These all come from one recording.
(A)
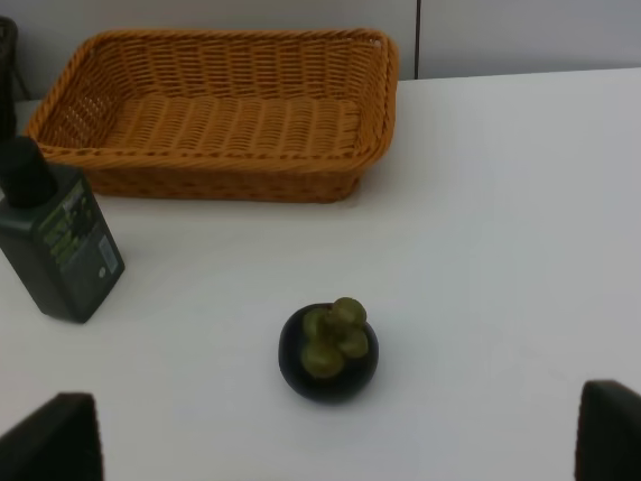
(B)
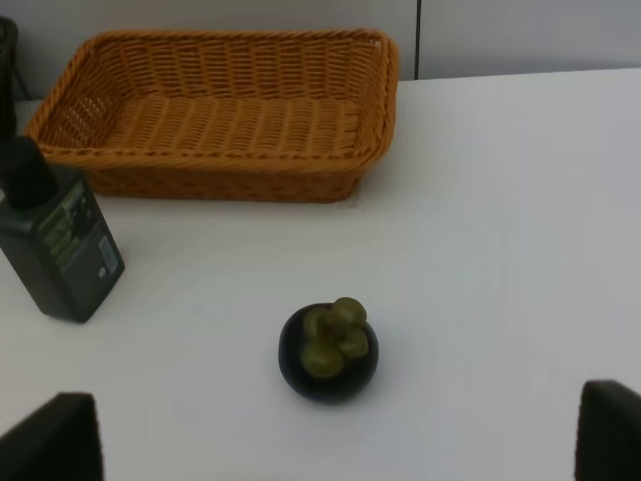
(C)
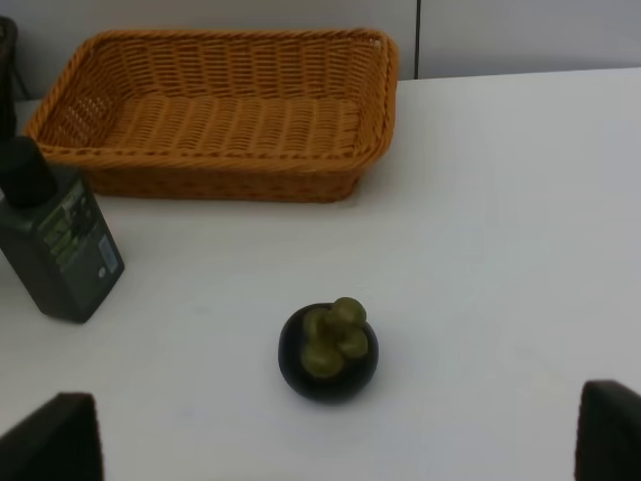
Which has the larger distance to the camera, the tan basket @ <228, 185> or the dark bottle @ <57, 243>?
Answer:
The tan basket
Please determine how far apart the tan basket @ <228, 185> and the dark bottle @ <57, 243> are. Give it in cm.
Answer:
15.7 cm
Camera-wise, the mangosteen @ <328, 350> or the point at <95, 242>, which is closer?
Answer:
The mangosteen @ <328, 350>
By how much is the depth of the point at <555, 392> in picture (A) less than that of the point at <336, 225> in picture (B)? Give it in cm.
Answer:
12.1 cm
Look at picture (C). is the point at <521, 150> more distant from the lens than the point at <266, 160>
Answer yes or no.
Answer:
Yes
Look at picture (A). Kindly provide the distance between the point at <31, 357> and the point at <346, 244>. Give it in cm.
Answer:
24.4 cm
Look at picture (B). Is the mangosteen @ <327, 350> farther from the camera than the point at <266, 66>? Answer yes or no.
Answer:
No
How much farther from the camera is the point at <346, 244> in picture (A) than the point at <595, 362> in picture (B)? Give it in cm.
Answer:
9.1 cm
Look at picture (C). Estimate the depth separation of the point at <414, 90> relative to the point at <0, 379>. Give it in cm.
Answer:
21.1 cm
